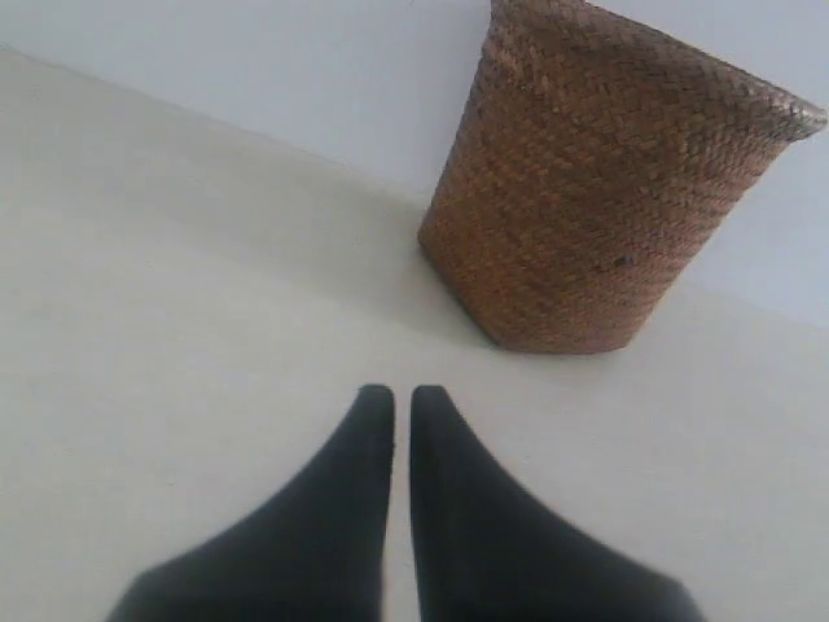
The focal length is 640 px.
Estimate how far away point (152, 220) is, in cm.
48.0
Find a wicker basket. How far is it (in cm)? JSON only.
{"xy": [612, 141], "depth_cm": 41.7}
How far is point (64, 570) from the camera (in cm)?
26.0
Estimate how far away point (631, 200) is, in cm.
43.7
